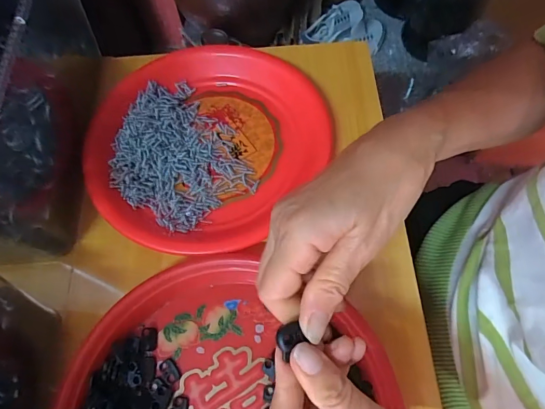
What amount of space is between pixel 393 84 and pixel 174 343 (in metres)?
0.86

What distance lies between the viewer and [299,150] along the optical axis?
369mm

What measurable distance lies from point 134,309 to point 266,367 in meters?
0.12

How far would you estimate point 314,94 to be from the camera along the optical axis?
0.39 meters

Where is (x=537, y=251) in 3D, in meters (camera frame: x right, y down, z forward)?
(0.176, 0.032, 0.251)

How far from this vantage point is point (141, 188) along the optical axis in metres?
0.35

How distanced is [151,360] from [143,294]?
0.05 m

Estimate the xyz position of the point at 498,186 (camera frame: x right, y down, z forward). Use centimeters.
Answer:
(21.3, -1.7, 35.5)

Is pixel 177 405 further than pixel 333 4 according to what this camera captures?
No

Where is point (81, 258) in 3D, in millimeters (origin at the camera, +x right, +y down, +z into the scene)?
(-178, 50, 352)

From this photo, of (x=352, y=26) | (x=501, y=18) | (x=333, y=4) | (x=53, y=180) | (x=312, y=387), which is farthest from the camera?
(x=333, y=4)

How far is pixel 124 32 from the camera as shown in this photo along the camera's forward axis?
1136mm

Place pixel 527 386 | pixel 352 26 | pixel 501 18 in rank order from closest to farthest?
pixel 527 386
pixel 501 18
pixel 352 26

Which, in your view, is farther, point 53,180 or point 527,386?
point 53,180

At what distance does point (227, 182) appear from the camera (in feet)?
1.19

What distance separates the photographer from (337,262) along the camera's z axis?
0.657 ft

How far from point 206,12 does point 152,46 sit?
437 mm

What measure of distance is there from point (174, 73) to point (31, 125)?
157mm

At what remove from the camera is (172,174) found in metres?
0.36

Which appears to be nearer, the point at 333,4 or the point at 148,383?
the point at 148,383

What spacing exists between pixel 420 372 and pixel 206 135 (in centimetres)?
28.7

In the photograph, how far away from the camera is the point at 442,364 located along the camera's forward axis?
32.3 centimetres

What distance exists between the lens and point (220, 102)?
40.8cm
